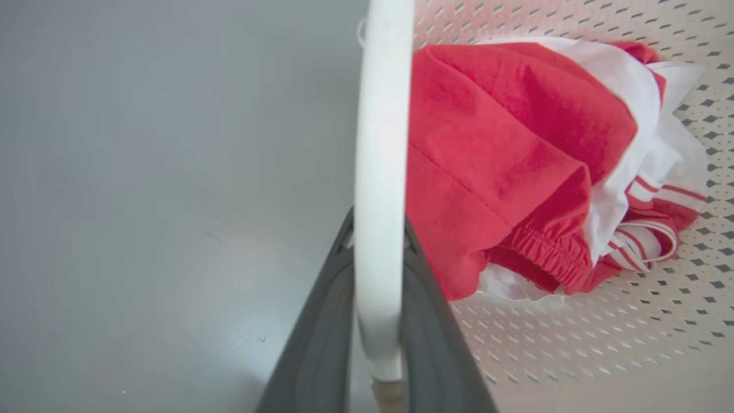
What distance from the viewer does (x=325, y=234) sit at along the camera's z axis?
0.664 ft

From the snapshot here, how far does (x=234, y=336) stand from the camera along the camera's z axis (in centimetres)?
19.8

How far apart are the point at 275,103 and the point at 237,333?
16.5cm

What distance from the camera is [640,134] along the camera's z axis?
14.7 centimetres

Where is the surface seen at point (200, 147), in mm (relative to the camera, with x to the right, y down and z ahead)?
(-108, -32, 182)

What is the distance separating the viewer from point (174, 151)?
17.9 centimetres

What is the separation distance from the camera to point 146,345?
0.187 meters

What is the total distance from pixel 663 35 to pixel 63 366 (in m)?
0.455

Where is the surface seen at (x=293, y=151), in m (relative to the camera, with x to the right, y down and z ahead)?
(-0.050, -0.032, 0.193)

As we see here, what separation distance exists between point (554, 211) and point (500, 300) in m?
0.104

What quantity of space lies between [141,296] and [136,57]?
6.18 inches

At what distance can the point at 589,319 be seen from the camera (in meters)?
0.195

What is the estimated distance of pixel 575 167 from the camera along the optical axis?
131mm

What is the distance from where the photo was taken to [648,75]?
14.8cm

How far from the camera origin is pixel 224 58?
0.589 ft

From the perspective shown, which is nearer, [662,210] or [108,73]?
[108,73]

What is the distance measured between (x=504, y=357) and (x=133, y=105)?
290mm

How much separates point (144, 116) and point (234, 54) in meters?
0.070

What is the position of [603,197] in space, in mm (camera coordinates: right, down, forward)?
(146, 0, 166)
